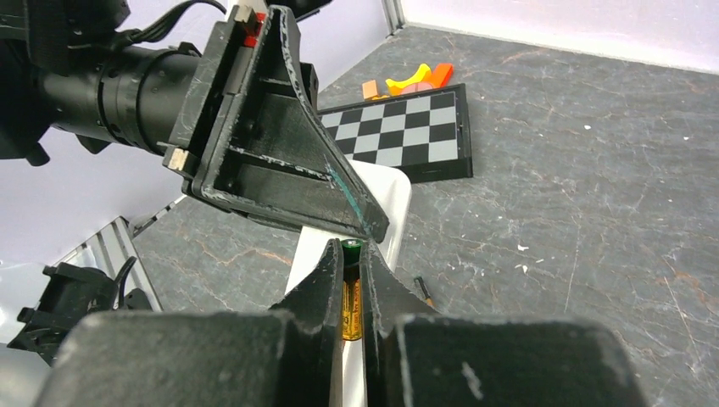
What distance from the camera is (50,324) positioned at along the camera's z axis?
1.101 ft

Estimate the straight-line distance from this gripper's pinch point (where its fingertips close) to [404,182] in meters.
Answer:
0.049

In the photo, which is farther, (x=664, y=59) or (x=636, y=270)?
(x=664, y=59)

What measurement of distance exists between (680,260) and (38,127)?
0.504 m

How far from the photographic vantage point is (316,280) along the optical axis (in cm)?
9.9

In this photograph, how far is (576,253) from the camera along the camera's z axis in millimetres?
369

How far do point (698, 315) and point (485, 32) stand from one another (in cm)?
56.7

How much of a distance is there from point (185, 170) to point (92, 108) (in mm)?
82

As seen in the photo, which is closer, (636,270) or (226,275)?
(636,270)

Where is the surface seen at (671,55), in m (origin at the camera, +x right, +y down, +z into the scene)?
(0.431, -0.205, 0.499)

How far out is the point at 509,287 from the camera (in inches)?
14.55

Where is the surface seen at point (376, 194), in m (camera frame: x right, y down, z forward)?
(0.009, -0.005, 0.178)

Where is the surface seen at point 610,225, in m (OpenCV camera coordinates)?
(0.262, 0.021, 0.377)

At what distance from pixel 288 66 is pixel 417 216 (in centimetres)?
31.9

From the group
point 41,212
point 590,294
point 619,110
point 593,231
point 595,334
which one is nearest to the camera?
point 595,334

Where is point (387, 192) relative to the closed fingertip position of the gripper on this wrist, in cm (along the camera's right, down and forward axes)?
(1.6, -2.2, 2.8)

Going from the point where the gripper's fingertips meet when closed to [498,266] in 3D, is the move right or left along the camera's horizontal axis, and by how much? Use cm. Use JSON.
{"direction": "right", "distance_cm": 15.1}

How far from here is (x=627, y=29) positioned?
1.718ft

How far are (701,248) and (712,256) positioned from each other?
10 millimetres

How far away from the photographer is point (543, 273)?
367mm

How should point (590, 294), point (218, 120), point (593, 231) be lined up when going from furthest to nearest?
point (593, 231), point (590, 294), point (218, 120)

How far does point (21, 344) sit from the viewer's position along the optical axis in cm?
34.3

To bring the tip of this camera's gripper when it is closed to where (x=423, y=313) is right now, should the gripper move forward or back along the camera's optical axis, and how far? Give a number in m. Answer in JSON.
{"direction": "back", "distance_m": 0.069}

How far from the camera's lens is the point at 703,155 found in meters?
0.394

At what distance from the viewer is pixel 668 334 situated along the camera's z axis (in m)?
0.303

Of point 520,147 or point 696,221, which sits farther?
point 520,147

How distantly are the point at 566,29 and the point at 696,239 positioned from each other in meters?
0.398
